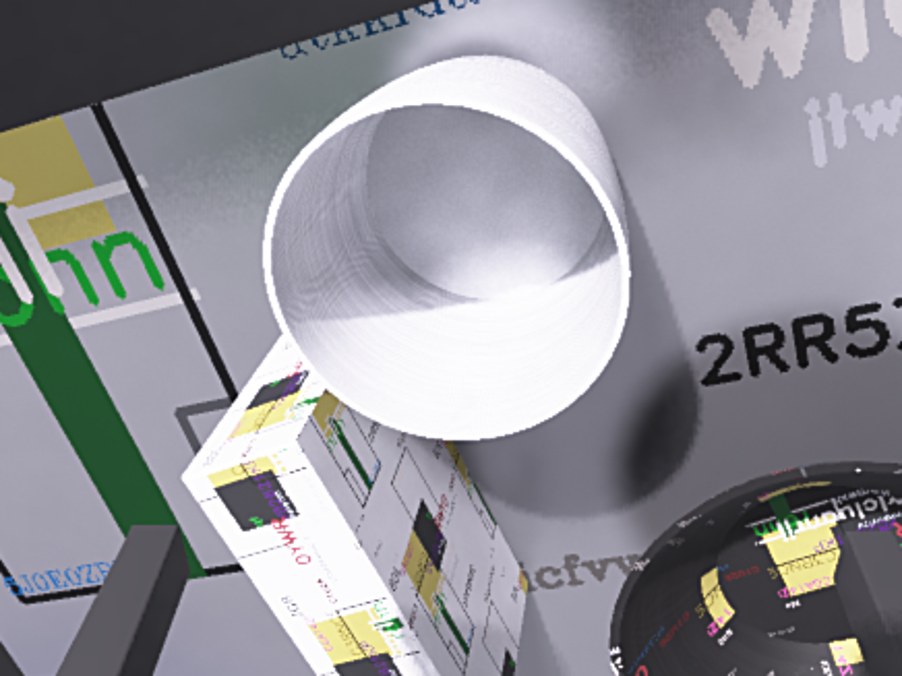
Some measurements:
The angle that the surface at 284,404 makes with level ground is 90 deg.
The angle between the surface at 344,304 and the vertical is 4 deg.
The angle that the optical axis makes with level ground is 61 deg.
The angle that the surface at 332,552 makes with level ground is 0 deg.
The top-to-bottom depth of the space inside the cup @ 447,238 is 6.3cm.
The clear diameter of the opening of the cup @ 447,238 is 7.4cm.
